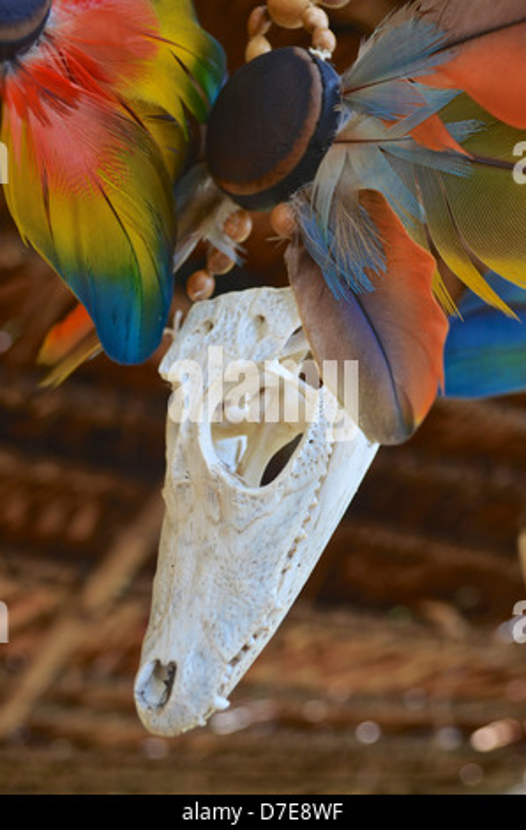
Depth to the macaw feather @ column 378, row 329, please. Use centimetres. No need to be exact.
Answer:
About 37 centimetres
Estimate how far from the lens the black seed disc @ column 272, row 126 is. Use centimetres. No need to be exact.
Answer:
About 37 centimetres
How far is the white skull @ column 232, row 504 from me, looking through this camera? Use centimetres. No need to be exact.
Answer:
About 37 centimetres
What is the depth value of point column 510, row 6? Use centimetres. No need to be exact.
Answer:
About 36 centimetres
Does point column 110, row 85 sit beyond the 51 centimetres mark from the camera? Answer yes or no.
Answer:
No
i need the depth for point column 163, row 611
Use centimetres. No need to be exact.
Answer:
About 37 centimetres
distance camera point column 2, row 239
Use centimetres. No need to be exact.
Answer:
About 51 centimetres
